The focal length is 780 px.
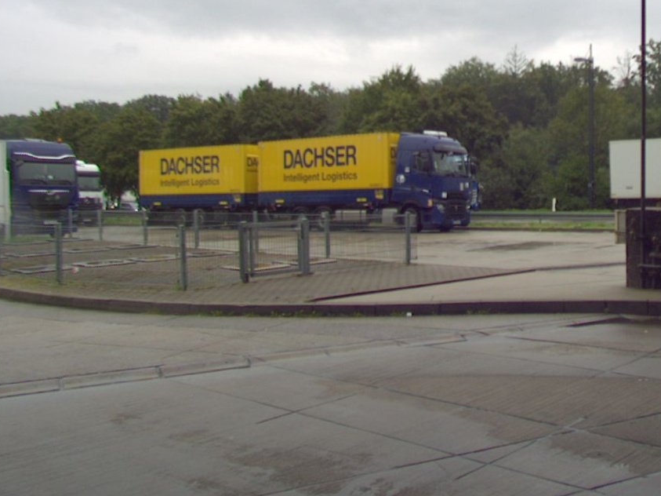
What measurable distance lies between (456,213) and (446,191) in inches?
41.3

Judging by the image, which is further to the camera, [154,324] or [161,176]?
[161,176]

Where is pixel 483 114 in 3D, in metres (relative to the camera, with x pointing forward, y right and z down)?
(52.61, 10.43, -8.88)

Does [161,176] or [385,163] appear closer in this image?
[385,163]

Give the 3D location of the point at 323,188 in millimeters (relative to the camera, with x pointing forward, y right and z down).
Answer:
(34058, -243, -2491)

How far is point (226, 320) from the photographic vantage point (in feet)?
33.0

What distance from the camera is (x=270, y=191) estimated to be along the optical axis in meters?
36.4

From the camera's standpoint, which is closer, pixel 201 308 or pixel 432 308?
pixel 432 308

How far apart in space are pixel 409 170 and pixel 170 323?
855 inches

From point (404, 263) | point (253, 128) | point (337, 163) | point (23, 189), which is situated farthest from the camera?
point (253, 128)

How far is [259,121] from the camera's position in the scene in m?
61.9

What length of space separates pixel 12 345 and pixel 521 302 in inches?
220

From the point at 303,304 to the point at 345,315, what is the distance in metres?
0.69

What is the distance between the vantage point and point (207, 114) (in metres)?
65.6

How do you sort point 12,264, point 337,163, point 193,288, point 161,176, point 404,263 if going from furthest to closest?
point 161,176, point 337,163, point 12,264, point 404,263, point 193,288

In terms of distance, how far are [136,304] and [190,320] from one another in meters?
1.22

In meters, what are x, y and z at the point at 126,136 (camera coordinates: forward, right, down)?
(71.69, -17.38, -9.49)

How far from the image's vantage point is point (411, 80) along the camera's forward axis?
184 feet

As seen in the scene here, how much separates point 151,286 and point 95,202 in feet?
127

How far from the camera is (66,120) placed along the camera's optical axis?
80.0 meters

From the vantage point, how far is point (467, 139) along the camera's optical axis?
5161 cm

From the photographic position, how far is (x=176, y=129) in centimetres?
6537

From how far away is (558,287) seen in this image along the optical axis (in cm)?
1076
